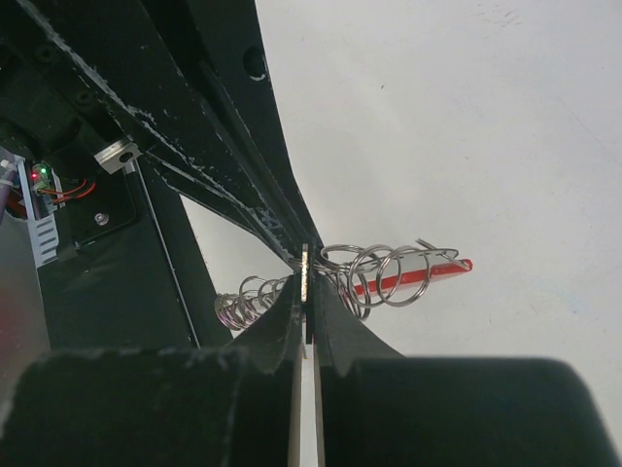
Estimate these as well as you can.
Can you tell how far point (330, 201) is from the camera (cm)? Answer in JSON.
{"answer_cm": 40.6}
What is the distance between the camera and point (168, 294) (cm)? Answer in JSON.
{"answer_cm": 37.6}
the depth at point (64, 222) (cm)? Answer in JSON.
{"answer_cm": 40.8}
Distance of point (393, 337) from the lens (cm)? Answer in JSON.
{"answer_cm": 35.1}
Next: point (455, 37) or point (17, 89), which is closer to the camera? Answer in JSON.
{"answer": "point (17, 89)"}
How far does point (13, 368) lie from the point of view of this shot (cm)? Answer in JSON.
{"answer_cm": 35.6}
